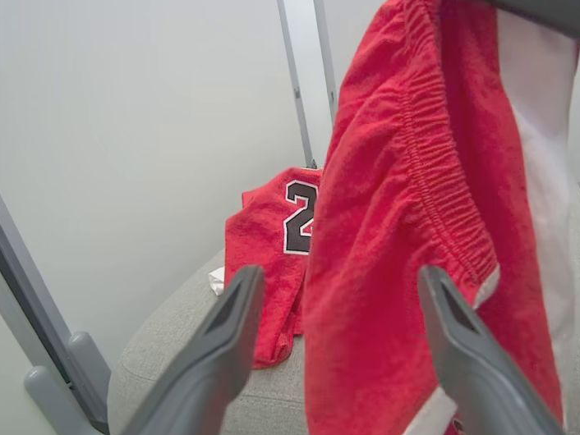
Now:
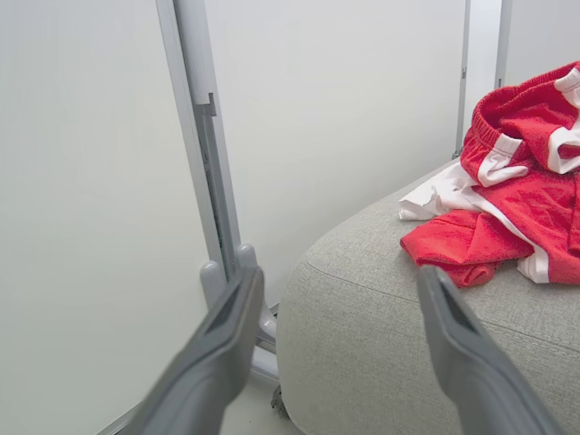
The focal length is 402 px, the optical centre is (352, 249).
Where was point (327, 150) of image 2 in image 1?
[157, 204]
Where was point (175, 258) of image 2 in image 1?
out of view
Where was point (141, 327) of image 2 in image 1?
out of view
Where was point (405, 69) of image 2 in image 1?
[231, 101]
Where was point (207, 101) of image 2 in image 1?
out of view
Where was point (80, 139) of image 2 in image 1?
out of view
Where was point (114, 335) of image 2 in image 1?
out of view
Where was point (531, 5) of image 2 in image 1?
[342, 23]
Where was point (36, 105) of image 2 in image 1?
out of view
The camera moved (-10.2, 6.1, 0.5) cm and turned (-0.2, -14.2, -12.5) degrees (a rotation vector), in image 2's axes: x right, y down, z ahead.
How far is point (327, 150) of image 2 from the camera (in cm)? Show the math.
Same point in image 1: (157, 204)
Lens distortion: small
With the camera's turn undone = (157, 204) rotated by (0.2, 14.2, 12.5) degrees = (281, 179)
Shift in x = 281 − 327 = -46 px
Pixels from centre = 281 − 352 = -71 px
Depth = (focal length × move right − pixels from centre × move ahead) / shift = (402 × (-10.2) − (-71) × 0.5) / (-46) = (-4100.4 − (-35.5)) / (-46) = -4064.9 / (-46) = 88.4 cm
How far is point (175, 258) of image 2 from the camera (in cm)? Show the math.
Same point in image 1: out of view, so can't triangulate
Depth ≈ 61.4 cm
